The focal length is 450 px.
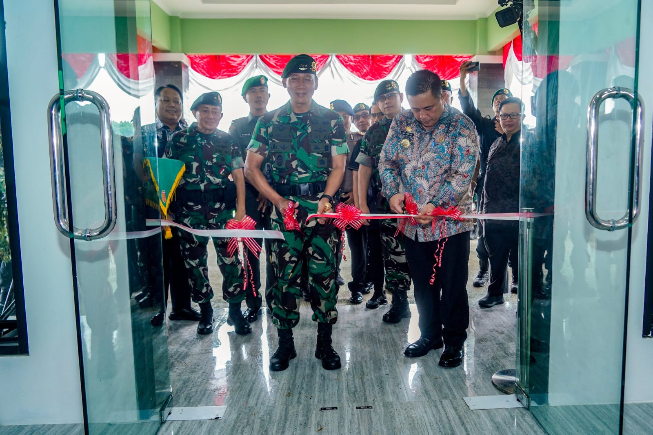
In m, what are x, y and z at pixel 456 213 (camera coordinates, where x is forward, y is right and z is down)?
(2.33, 0.67, -0.02)

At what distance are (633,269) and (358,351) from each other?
147 centimetres

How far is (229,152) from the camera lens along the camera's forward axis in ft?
9.96

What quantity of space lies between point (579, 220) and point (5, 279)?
7.97 feet

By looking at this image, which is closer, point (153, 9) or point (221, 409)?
point (221, 409)

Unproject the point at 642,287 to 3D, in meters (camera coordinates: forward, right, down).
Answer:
(2.00, 1.40, 0.31)

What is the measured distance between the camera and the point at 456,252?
7.87 feet

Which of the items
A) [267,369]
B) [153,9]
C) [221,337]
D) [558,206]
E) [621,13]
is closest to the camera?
[621,13]

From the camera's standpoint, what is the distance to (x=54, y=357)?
1919 millimetres

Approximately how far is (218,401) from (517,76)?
6.60m

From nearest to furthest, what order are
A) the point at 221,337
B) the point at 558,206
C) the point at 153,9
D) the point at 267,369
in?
1. the point at 558,206
2. the point at 267,369
3. the point at 221,337
4. the point at 153,9

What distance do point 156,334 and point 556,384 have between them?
171cm

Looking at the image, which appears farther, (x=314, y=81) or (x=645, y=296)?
(x=314, y=81)

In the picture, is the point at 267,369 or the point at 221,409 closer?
the point at 221,409

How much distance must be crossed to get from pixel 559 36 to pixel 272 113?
1516mm

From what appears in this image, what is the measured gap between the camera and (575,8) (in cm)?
170

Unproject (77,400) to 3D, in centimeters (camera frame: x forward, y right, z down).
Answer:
(195, -107, 79)

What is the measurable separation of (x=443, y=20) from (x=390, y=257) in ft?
17.9

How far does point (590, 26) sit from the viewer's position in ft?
5.37

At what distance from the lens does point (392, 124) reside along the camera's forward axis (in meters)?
2.54

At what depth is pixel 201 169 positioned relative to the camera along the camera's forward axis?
9.74ft

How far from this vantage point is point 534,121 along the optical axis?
6.37ft

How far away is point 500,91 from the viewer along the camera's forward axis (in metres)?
3.95
